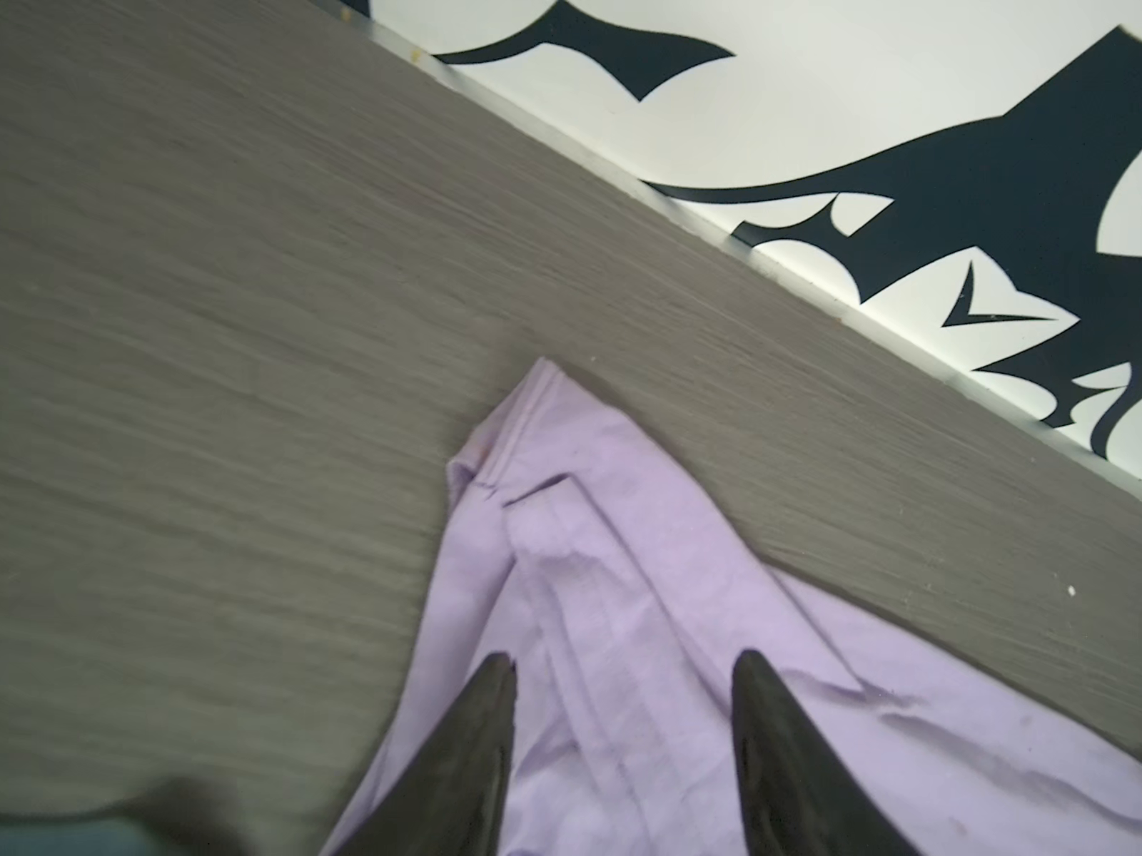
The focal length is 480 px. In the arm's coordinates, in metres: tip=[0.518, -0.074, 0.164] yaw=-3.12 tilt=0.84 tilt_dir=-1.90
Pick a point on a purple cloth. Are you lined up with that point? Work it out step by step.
Purple cloth: at (595, 575)
Where the gripper would land if it went straight down: (505, 622)
Error right in the image ≈ 0.042 m
Error up in the image ≈ 0.019 m
Image right, in the arm's axes = (cos(yaw), sin(yaw)) = (cos(-3.12), sin(-3.12)) = (-1.000, -0.022)
Image up, in the arm's axes = (-sin(yaw), cos(yaw)) = (0.022, -1.000)
Move = error right × image right + error up × image up = 0.042 × (-1.000, -0.022) + 0.019 × (0.022, -1.000) = (-0.042, -0.020) m
Target = tip + move = (0.518, -0.074) + (-0.042, -0.020) = (0.476, -0.094) m
Distance to move = √((-0.042)² + (-0.020)²) = 0.047 m
Lined up (within 0.02 m)? 0.047 ≥ 0.02, so no
